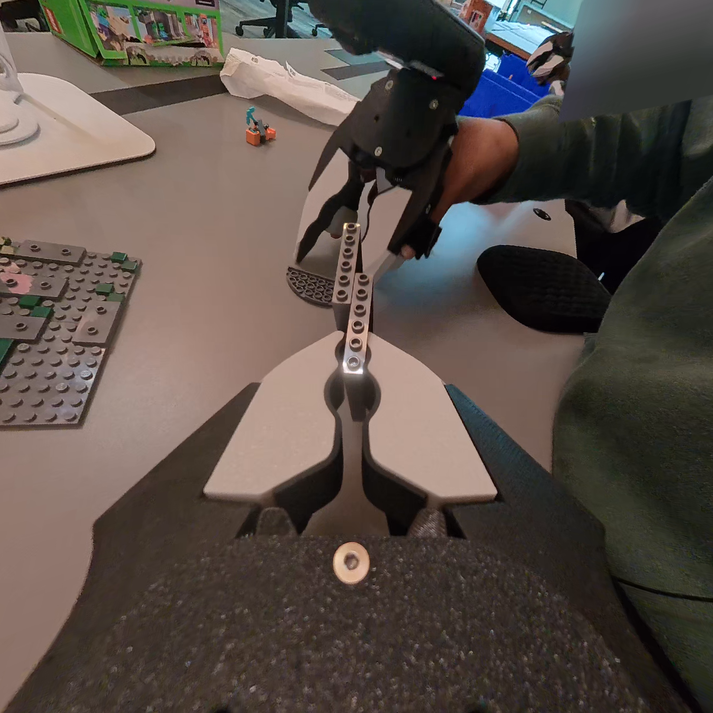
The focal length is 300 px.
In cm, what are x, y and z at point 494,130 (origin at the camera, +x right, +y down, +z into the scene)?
(11.0, -18.1, 23.9)

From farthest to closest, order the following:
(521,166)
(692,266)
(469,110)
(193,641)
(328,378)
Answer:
(469,110) → (521,166) → (692,266) → (328,378) → (193,641)

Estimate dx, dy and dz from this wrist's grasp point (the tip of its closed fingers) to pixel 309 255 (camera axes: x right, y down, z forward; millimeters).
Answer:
(-43, -86, 140)

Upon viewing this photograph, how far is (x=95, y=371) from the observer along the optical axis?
169mm

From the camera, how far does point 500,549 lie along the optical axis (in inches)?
2.17

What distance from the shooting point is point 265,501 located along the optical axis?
62mm

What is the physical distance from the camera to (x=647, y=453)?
0.619 ft

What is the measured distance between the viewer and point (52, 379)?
161mm

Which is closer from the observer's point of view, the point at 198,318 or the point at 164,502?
the point at 164,502

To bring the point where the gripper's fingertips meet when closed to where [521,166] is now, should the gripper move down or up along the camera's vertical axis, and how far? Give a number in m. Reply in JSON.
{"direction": "up", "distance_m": 0.155}

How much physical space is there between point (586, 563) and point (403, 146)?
231mm

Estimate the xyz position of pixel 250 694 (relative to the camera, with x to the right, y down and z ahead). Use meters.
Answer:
(-0.013, 0.041, 0.037)

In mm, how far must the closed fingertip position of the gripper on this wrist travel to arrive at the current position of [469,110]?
696

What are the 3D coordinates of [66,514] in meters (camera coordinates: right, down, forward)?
(-0.132, 0.072, 0.136)

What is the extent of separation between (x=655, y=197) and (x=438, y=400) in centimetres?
40.0

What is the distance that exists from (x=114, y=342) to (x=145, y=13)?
473mm

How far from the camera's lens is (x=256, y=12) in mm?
3389

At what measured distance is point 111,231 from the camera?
9.12 inches

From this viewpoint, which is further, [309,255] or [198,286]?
[309,255]

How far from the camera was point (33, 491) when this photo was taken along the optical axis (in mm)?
137

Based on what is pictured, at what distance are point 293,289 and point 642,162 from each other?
34.4 centimetres

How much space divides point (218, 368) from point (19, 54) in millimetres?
468

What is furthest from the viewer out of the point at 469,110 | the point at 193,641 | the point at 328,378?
the point at 469,110

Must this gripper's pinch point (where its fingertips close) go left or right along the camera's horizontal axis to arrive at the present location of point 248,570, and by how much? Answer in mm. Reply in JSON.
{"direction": "left", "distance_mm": 16}

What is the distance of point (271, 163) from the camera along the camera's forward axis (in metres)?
0.357

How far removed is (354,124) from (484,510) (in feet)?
0.837

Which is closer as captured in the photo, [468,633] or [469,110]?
[468,633]
